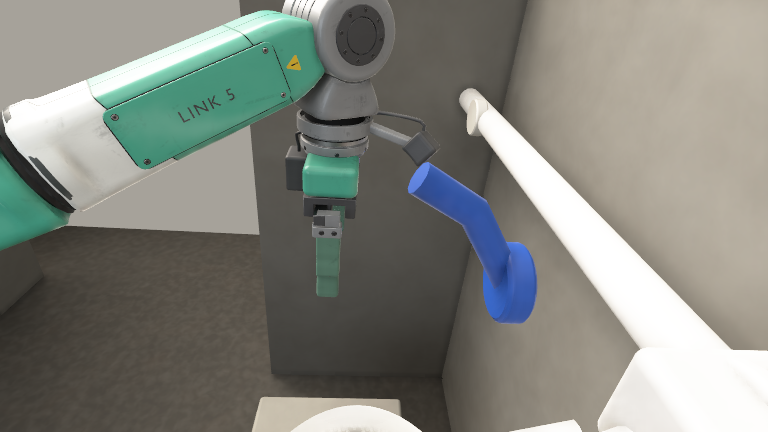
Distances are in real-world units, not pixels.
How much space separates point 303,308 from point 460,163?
3.265 ft

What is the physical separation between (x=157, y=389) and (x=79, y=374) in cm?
42.0

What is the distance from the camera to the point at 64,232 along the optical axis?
3075 mm

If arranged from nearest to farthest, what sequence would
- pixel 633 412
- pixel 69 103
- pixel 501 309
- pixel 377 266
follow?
pixel 69 103, pixel 633 412, pixel 501 309, pixel 377 266

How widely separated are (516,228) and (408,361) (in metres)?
1.148

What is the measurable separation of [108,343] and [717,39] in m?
2.756

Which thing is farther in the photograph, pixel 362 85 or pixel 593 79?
pixel 593 79

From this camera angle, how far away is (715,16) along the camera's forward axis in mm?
603

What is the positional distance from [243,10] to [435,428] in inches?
76.05

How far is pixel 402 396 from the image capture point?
209.7cm

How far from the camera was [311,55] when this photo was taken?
30.4cm

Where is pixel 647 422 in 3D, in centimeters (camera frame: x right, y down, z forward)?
(25.1, 19.6, 38.7)

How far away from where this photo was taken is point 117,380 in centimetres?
204.4

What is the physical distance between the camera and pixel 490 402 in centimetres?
145.1

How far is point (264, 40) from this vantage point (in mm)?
281

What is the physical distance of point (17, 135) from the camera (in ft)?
0.750

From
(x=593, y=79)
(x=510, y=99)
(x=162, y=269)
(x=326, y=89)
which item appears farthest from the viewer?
(x=162, y=269)

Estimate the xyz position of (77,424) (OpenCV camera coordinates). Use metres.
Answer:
(-1.384, 0.941, 1.838)

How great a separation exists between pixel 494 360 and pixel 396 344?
28.81 inches

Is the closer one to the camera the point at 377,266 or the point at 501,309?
the point at 501,309

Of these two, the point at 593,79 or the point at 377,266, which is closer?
the point at 593,79

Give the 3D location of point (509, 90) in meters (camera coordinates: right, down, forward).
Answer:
(0.438, -0.438, 1.422)

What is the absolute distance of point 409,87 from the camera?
1.426 m
